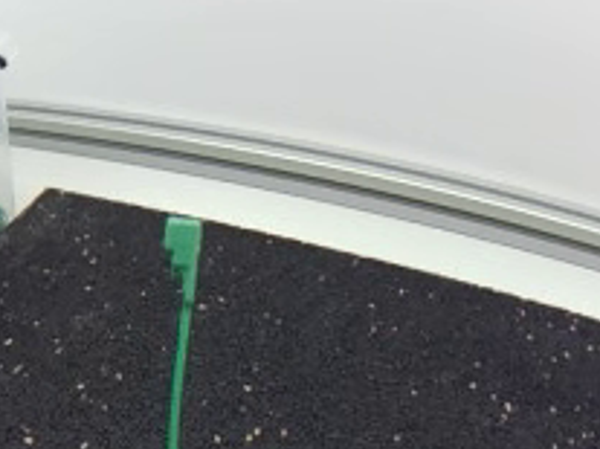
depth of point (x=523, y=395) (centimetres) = 42
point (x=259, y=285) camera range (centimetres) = 49
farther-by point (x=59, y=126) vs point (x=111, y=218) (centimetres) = 11
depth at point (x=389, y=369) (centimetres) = 43
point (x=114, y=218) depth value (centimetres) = 55
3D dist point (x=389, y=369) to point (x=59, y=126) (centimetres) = 44
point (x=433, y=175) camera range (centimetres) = 59
